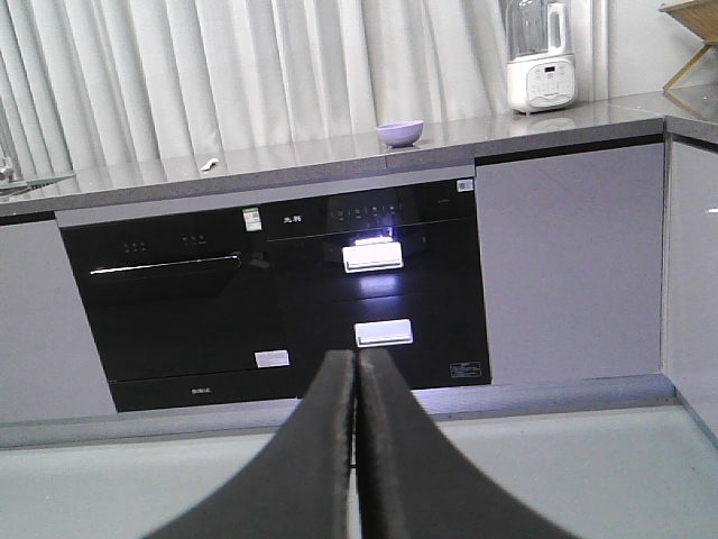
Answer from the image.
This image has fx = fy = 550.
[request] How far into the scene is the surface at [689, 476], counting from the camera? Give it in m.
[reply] I'd estimate 1.32 meters.
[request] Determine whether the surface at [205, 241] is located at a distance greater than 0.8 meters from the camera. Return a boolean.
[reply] true
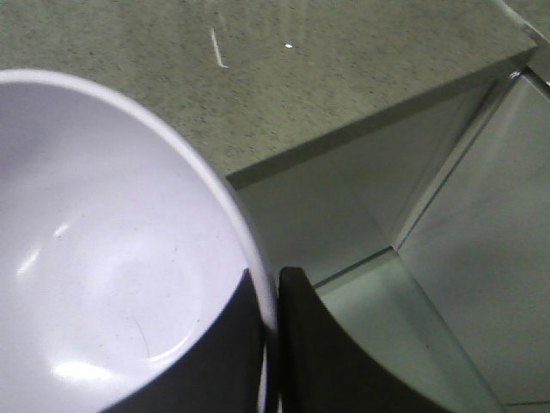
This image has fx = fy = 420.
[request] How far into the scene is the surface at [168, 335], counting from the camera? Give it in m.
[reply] I'd estimate 0.16 meters.
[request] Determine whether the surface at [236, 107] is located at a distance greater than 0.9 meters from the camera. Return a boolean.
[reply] false
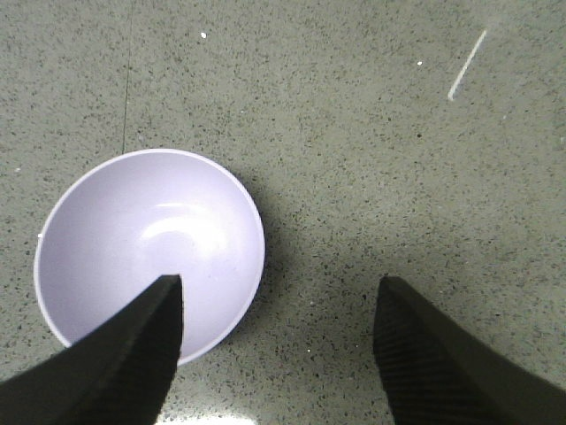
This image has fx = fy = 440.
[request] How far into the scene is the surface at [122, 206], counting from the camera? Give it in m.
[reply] I'd estimate 0.30 meters.
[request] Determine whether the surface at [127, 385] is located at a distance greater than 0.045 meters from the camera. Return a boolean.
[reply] true
